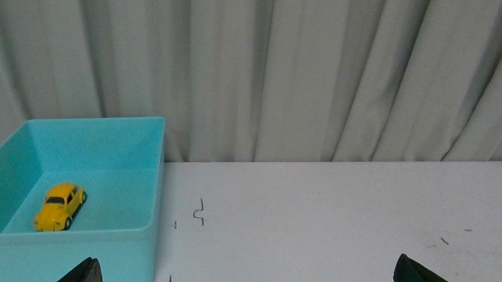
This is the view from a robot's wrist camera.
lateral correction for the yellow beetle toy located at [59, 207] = left
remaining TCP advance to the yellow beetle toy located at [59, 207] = 330 mm
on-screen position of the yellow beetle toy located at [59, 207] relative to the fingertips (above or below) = above
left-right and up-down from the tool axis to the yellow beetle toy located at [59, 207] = left: 208 mm; down: 202 mm
